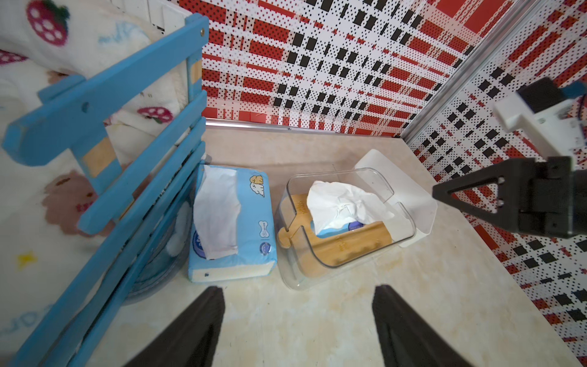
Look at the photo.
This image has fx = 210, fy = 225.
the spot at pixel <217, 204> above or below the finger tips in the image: above
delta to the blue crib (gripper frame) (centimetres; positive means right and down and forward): (-10.8, -6.7, 3.4)
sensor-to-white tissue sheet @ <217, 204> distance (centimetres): 25.7
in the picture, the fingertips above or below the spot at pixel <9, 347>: above
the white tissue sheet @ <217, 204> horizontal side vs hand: left
